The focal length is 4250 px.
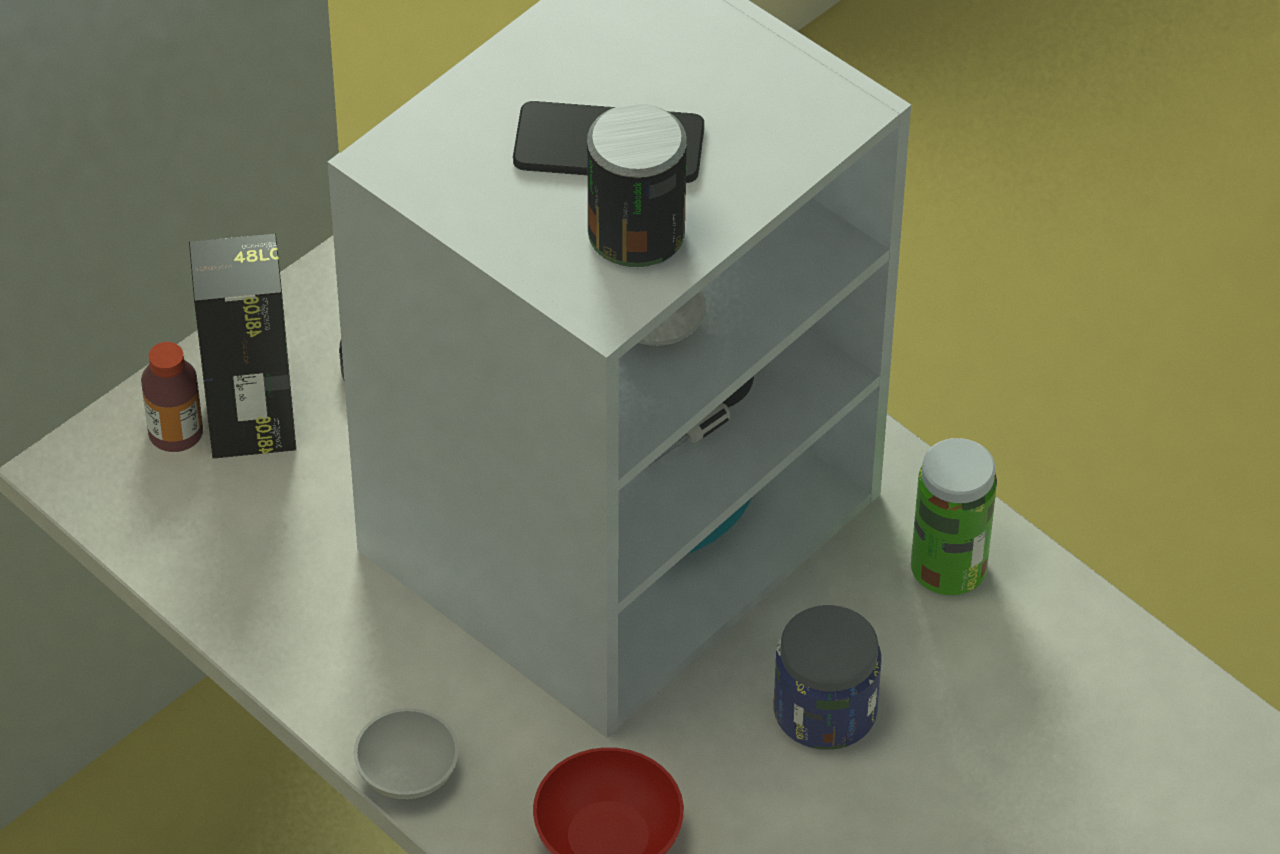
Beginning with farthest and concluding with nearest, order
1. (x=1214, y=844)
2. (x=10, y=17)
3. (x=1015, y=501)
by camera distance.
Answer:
(x=1015, y=501), (x=10, y=17), (x=1214, y=844)

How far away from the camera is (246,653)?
11.787ft

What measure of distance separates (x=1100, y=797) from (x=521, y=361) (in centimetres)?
64.1

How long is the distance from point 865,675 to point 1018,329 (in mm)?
1624

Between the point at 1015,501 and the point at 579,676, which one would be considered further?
the point at 1015,501

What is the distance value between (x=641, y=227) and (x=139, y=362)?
1200 millimetres

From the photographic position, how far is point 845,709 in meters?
3.485

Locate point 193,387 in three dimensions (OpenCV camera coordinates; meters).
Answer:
(-0.387, -0.034, 3.684)

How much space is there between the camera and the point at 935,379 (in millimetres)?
4992

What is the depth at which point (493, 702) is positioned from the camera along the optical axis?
3.562 metres

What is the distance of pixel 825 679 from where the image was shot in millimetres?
3459

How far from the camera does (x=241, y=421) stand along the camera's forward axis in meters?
3.691

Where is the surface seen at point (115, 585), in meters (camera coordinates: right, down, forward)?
(-0.452, 0.136, 3.655)

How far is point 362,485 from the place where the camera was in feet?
11.746

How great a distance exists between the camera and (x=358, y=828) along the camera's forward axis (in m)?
4.588

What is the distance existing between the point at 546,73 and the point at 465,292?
8.16 inches

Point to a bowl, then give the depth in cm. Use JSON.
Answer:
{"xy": [608, 804], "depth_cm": 349.2}

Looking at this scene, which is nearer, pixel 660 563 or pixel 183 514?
pixel 660 563
